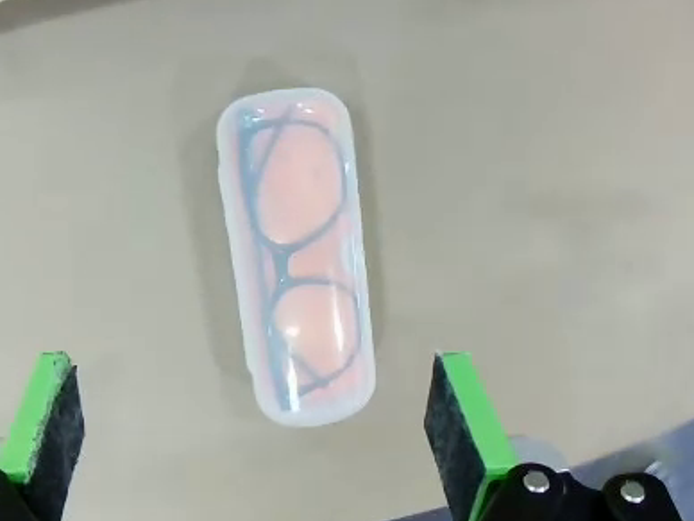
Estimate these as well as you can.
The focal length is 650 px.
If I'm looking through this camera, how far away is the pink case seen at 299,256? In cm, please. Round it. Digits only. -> 31
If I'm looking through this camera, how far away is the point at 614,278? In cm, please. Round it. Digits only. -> 35
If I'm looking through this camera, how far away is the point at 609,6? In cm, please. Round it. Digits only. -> 31
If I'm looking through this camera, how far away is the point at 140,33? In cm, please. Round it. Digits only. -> 27
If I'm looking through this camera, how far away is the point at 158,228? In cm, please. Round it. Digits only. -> 30
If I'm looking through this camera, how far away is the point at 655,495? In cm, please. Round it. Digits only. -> 10
